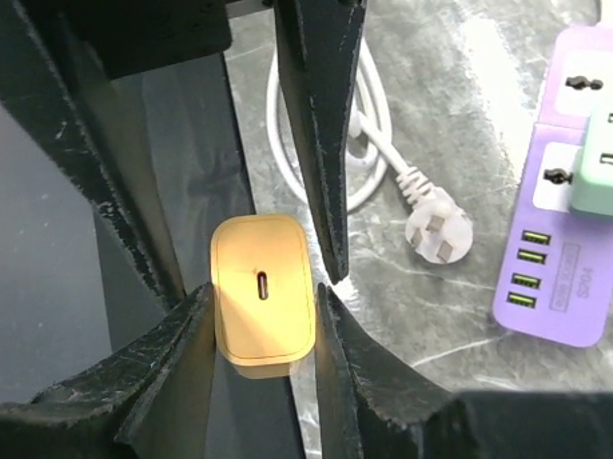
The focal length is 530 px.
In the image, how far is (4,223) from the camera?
0.400m

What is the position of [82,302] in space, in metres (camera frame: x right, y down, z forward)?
(-0.159, 0.052, 0.364)

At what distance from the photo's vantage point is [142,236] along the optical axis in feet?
0.429

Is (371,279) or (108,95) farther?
(371,279)

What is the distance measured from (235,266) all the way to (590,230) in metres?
0.187

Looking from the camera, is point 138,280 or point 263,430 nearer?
point 263,430

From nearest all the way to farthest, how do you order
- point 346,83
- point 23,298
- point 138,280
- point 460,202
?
point 346,83 → point 460,202 → point 138,280 → point 23,298

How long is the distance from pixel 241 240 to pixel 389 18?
245 millimetres

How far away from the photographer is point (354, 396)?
0.254 feet

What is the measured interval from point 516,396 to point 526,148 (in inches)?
11.39

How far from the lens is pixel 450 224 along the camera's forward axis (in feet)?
0.895

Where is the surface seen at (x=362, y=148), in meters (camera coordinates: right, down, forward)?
(0.034, -0.049, 0.324)

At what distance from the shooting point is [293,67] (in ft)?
0.396

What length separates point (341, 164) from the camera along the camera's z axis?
5.09 inches

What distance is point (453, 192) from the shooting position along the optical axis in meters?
0.305

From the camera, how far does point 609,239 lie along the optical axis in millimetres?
249

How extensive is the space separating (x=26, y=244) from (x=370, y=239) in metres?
0.262

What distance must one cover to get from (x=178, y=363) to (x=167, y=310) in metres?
0.053

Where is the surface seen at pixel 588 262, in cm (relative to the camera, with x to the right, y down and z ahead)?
(13.2, 1.5, 25.0)

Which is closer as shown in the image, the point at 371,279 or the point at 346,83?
the point at 346,83

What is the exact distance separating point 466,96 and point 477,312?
126mm

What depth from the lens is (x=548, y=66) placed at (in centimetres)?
30.2

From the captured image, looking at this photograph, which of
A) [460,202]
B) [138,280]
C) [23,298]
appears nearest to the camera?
[460,202]
